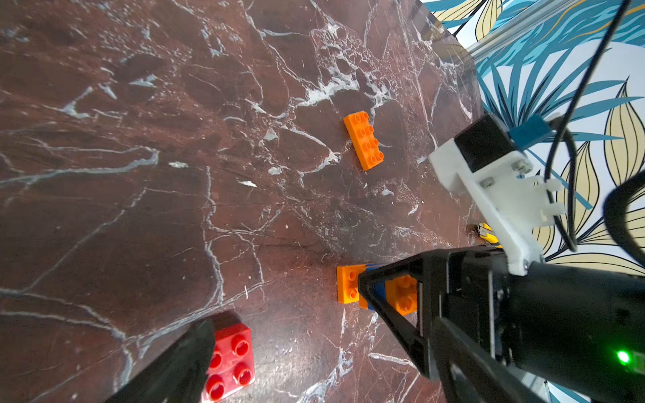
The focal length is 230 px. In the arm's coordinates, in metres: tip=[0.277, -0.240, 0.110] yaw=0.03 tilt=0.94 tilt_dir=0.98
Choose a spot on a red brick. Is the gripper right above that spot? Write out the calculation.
Red brick: pixel (231, 363)
Where the gripper would land: (241, 300)
Gap right in the image ≈ -0.009 m
Gap up in the image ≈ -0.032 m
Image right, in the arm's axes = (cos(yaw), sin(yaw)) = (cos(0.03), sin(0.03)) = (1.000, 0.030)
Image up, in the arm's axes = (-sin(yaw), cos(yaw)) = (-0.030, 1.000)
Move = gap right × image right + gap up × image up = -0.009 × (1.000, 0.030) + (-0.032) × (-0.030, 1.000) = (-0.008, -0.032) m
Target = tip + move = (0.277, -0.240) + (-0.008, -0.032) = (0.269, -0.272) m
Length of the move = √((-0.008)² + (-0.032)²) = 0.033 m
Lined up (within 0.02 m)? 0.033 ≥ 0.02, so no
